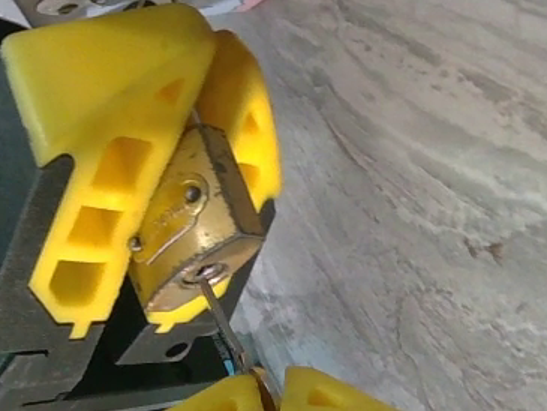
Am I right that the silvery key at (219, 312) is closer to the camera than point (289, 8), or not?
Yes.
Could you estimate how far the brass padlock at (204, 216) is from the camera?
Estimated at 10.7cm.
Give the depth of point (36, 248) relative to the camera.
Roughly 10.0cm from the viewpoint.
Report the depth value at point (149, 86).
I'd say 10.2cm.
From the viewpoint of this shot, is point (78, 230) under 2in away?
No.
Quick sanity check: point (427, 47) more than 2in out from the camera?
Yes.
